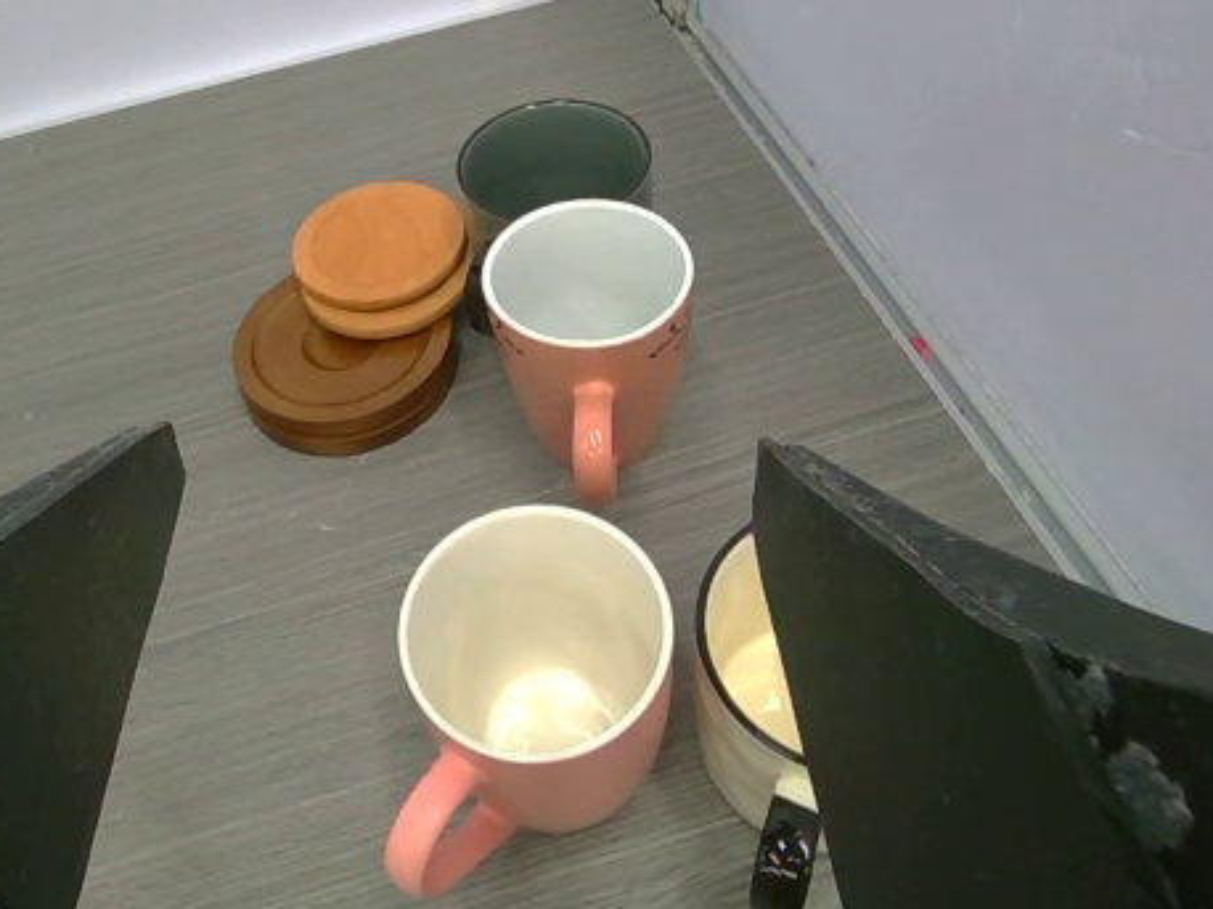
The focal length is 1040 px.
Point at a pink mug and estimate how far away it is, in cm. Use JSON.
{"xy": [536, 624], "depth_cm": 36.0}
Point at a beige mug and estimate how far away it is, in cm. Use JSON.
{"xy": [748, 724], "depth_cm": 30.5}
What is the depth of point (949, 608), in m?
0.088
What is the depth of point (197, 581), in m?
0.450
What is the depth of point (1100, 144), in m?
0.391
